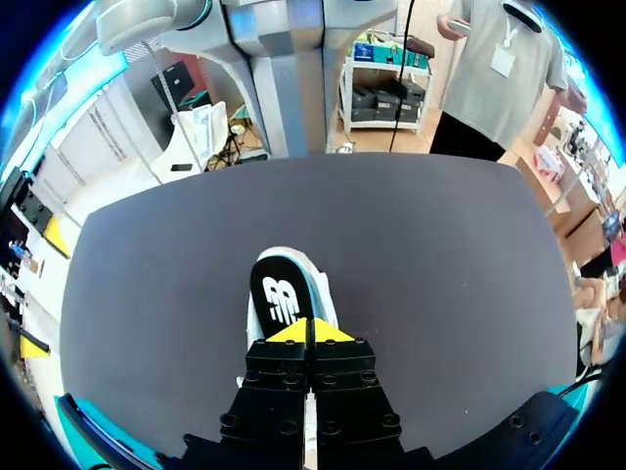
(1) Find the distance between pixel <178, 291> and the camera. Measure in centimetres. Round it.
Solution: 30
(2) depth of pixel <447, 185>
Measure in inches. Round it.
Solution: 15
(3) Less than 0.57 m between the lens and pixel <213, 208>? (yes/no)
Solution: yes
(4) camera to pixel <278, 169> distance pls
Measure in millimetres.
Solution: 424
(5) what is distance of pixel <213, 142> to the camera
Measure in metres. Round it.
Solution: 1.14
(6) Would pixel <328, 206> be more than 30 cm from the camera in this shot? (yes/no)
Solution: yes
